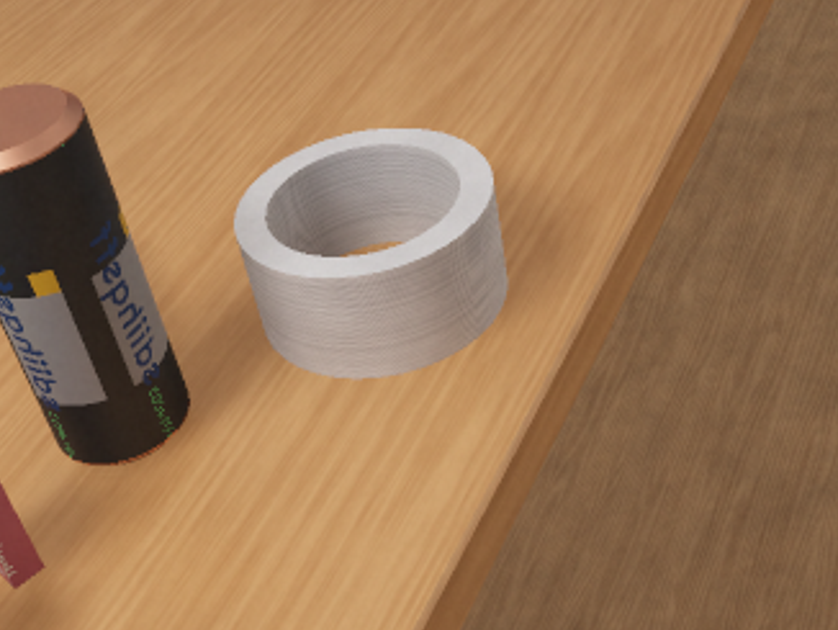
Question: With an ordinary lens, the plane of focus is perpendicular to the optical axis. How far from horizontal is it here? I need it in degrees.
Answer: 52

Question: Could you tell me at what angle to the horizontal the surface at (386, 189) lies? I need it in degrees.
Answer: 90

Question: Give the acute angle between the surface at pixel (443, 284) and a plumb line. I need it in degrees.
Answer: 0

